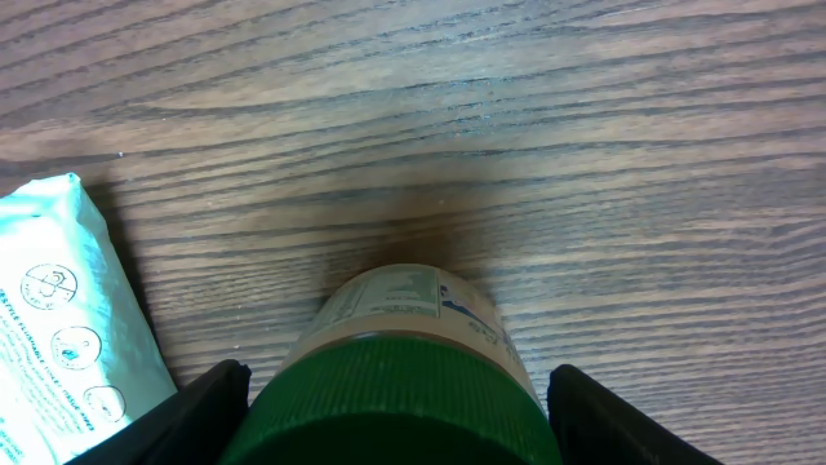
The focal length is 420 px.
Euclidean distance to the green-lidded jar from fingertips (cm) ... 3
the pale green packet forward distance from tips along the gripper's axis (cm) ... 2
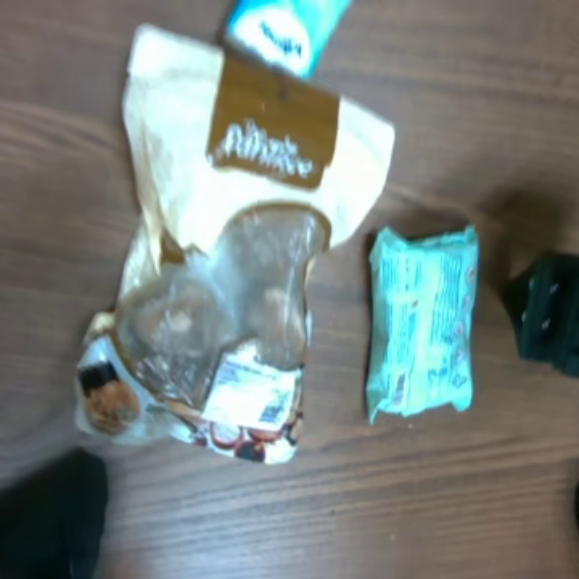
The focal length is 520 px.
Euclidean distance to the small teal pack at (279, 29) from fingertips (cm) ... 25
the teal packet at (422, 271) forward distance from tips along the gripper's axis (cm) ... 22
